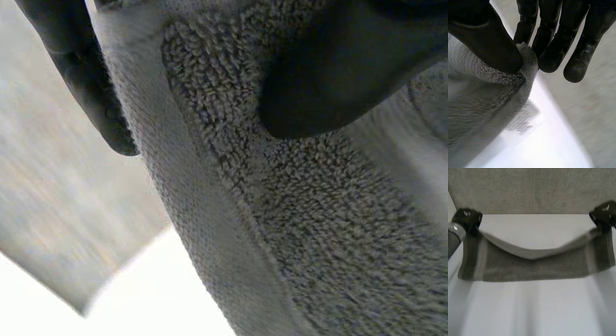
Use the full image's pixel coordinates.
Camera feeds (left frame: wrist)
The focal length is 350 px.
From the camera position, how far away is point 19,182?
523mm

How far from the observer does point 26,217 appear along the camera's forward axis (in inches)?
21.17

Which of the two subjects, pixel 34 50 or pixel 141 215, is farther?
pixel 141 215

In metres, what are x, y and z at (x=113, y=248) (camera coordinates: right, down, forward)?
(-0.183, 0.132, 0.587)

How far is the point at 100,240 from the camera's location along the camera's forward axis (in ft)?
1.895

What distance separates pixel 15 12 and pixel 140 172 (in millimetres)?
282

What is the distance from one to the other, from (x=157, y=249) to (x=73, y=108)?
0.255 metres

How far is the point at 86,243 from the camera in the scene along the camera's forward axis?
57.3 centimetres

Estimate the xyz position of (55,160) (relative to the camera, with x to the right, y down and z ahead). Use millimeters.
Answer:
(-254, -11, 529)

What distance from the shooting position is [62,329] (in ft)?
1.726

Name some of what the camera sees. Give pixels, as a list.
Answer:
- towel [300,240]

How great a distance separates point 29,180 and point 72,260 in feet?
0.483

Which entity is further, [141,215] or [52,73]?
[141,215]

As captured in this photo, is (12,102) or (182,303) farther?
(12,102)

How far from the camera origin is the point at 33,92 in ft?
1.635

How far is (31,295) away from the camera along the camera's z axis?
532 millimetres

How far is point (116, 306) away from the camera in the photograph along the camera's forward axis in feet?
1.706

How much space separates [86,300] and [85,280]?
0.037 meters
